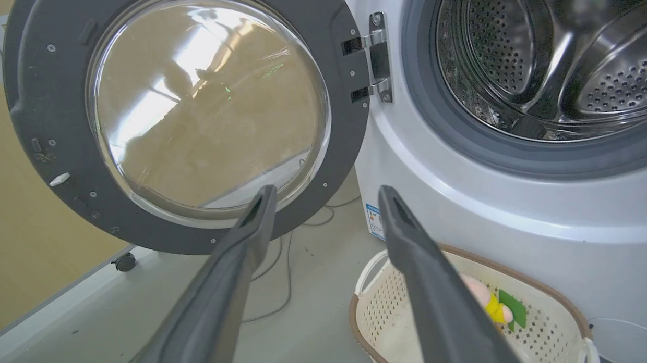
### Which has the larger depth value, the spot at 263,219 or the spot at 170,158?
The spot at 170,158

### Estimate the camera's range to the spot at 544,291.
36.0 centimetres

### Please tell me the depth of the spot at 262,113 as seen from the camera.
34.6 centimetres

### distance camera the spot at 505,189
36.5 centimetres

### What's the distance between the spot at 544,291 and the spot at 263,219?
46.2 centimetres

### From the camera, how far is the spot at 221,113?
32.6 centimetres

